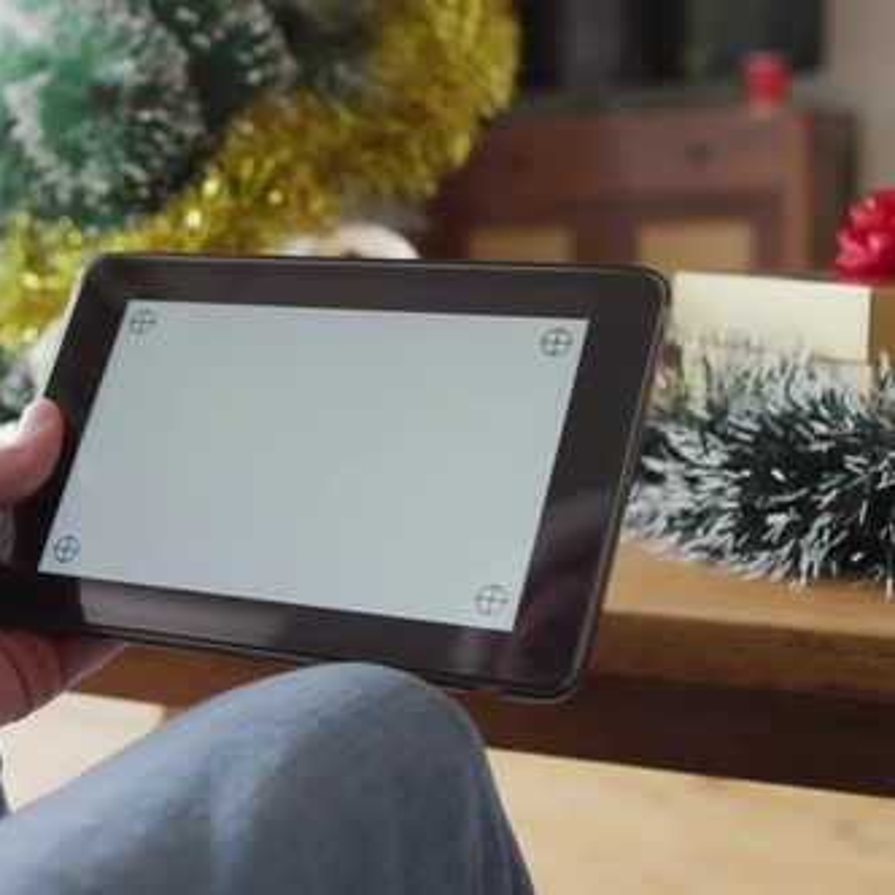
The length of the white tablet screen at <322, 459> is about 0.15 m.
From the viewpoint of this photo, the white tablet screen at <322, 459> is 0.89 m away.
